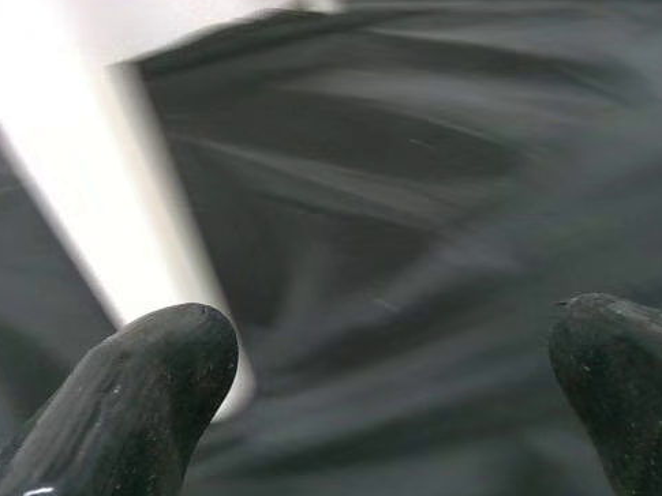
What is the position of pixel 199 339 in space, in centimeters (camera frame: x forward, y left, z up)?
(8.7, 2.0, -1.4)

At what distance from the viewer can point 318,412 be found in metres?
0.169

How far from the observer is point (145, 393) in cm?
6.9

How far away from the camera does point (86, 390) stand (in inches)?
2.58

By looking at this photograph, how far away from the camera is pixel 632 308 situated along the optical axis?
0.082m

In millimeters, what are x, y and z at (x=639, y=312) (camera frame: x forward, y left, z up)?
(81, -46, -10)

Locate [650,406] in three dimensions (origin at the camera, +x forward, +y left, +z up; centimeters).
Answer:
(7.1, -4.3, -2.1)

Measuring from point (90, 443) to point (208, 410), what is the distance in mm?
31

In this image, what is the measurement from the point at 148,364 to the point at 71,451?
16 millimetres

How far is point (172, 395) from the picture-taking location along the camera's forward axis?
0.075 metres

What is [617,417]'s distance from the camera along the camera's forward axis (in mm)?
79

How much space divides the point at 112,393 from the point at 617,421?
0.231 ft

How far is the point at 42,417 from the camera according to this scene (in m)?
0.063

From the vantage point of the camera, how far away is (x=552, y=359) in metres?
0.099

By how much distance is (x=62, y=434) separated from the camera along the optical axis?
6.0cm
